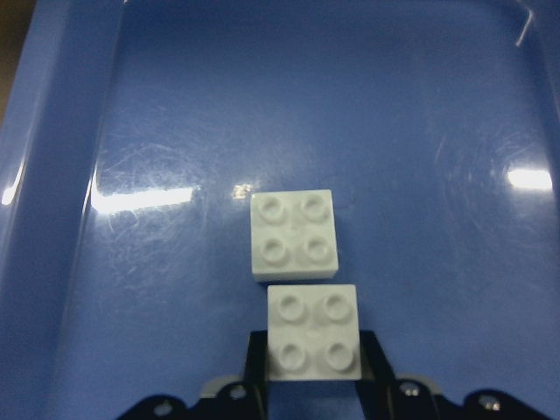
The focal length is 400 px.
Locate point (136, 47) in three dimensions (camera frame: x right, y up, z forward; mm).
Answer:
(-75, 81, 204)

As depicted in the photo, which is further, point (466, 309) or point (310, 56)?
point (310, 56)

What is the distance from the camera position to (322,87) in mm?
197

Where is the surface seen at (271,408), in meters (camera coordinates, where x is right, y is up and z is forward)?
(-0.005, -0.074, 0.150)

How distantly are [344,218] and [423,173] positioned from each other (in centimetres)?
4.2

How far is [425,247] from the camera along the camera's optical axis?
0.560 ft

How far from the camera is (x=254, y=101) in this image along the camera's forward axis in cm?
19.4

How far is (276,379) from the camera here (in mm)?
138

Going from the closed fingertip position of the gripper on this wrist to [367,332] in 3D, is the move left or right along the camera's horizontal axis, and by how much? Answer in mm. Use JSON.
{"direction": "right", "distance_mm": 21}

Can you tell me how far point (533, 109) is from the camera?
0.637ft

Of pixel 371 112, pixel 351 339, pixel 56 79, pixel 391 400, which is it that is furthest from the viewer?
pixel 371 112

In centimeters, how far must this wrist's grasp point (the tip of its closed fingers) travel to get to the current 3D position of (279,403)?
2.1

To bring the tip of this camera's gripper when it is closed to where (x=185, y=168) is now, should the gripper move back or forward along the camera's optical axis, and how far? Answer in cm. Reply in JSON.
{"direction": "forward", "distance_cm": 2.2}

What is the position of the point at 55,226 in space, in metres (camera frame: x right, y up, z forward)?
(-0.093, -0.008, 0.163)

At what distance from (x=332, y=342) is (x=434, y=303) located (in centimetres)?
5.0

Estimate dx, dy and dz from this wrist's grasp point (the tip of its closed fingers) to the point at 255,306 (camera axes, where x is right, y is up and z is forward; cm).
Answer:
(-2.3, 2.0, 0.2)

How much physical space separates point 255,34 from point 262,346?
0.500 feet

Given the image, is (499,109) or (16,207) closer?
(16,207)

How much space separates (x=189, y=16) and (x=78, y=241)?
12.7 centimetres

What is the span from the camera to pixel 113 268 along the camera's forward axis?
0.546 feet

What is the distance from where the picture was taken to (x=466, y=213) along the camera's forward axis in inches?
6.93

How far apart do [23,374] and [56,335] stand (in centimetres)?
1.7

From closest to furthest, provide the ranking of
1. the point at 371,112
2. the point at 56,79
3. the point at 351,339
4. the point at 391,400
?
the point at 391,400 → the point at 351,339 → the point at 56,79 → the point at 371,112

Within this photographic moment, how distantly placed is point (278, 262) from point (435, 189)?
8.2cm

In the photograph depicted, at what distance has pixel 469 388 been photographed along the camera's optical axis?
152 mm

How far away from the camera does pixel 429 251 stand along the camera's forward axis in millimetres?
170
